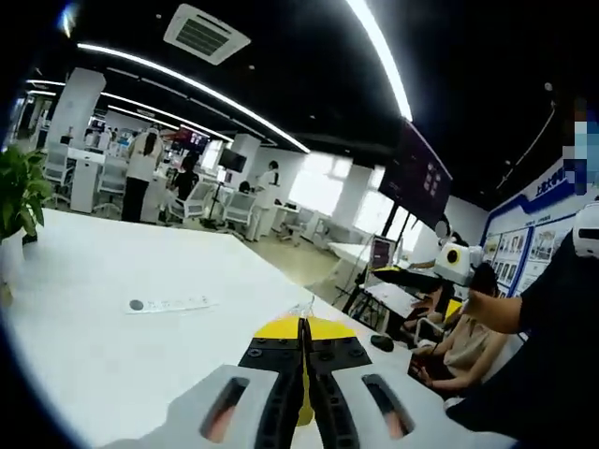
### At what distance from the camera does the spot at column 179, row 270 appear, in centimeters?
approximately 57.7 centimeters

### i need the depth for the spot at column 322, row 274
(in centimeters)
approximately 337.6 centimeters

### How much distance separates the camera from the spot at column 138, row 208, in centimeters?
approximately 194.5 centimeters

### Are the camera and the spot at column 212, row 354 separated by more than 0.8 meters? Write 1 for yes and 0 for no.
0

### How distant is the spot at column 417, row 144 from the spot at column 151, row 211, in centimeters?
approximately 317.4 centimeters

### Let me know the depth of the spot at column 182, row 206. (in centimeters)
approximately 225.8 centimeters

